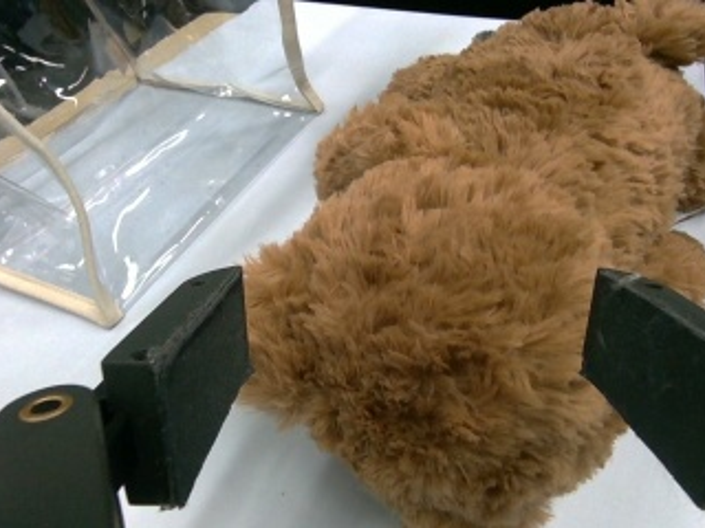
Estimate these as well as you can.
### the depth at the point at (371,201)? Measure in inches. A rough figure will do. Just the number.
6

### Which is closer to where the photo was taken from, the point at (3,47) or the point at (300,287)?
point at (300,287)

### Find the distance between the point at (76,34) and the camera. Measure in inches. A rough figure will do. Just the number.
16

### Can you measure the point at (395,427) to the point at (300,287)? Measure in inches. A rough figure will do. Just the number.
2

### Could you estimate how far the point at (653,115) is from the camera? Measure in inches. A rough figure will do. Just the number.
8

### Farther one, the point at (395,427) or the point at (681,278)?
point at (681,278)

